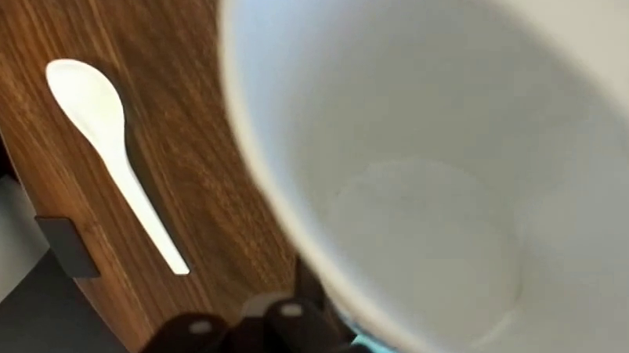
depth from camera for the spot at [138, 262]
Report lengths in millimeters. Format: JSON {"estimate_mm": 371}
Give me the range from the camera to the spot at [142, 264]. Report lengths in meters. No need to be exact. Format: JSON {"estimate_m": 0.37}
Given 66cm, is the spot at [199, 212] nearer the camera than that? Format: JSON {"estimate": true}
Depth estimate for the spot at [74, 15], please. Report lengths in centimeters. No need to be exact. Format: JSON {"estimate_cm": 28}
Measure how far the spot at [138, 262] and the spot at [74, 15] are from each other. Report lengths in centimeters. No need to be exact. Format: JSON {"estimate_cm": 16}
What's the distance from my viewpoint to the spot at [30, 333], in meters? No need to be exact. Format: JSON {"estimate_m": 1.34}
